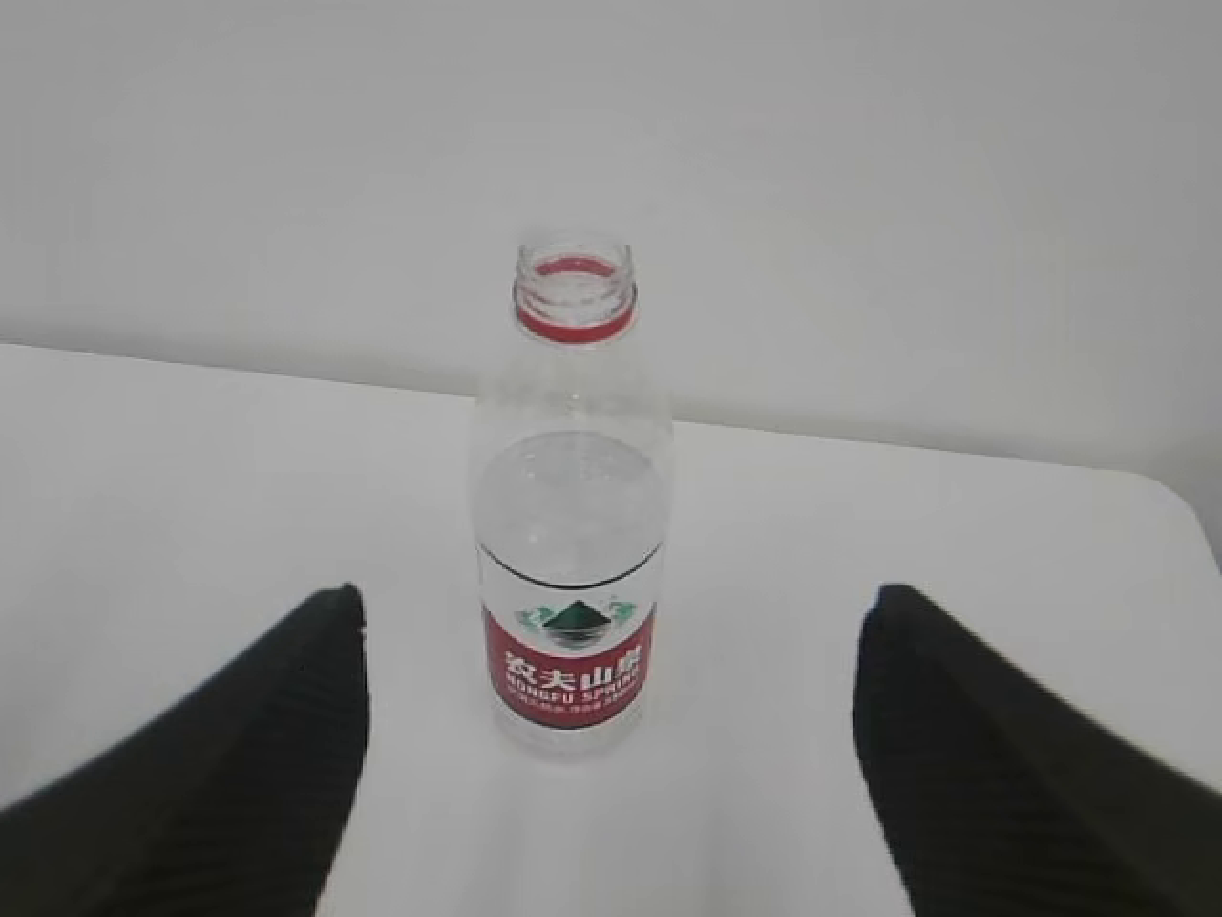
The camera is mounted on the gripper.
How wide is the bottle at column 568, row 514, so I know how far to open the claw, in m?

0.062 m

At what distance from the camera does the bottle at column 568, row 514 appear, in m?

0.269 m

